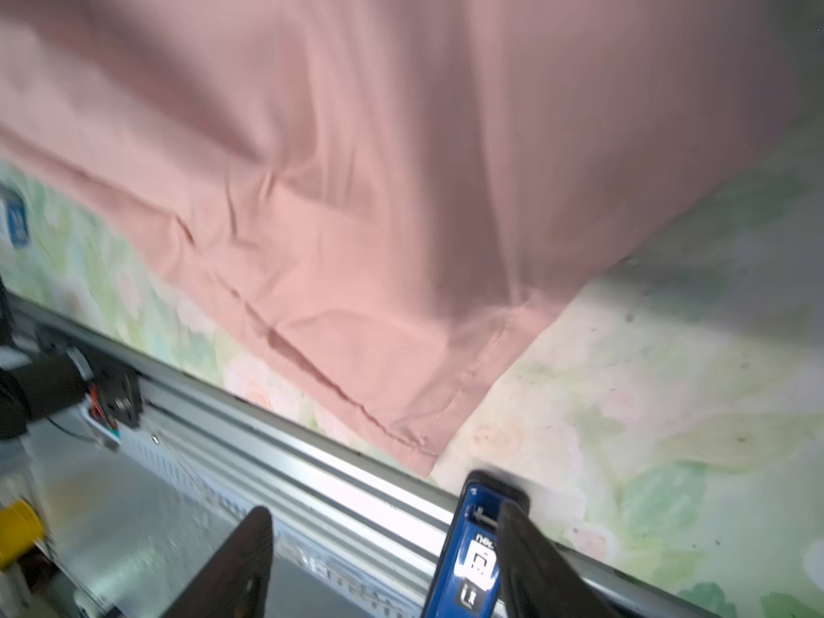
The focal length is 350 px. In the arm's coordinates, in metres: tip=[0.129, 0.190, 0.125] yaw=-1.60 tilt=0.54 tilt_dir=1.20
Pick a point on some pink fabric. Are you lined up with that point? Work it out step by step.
Pink fabric: pixel (382, 172)
Where the gripper would land: (475, 365)
Error right in the image: about -0.039 m
Error up in the image: about 0.090 m
Image right, in the arm's axes = (cos(yaw), sin(yaw)) = (cos(-1.60), sin(-1.60)) = (-0.029, -1.000)
Image up, in the arm's axes = (-sin(yaw), cos(yaw)) = (1.000, -0.029)
Move = error right * image right + error up * image up = -0.039 * (-0.029, -1.000) + 0.090 * (1.000, -0.029) = (0.091, 0.036) m
New position = tip + move = (0.129, 0.190) + (0.091, 0.036) = (0.220, 0.226) m
Length of the move = sqrt(0.091^2 + 0.036^2) = 0.098 m
Lined up (within 0.02 m)? 0.098 >= 0.02, so no
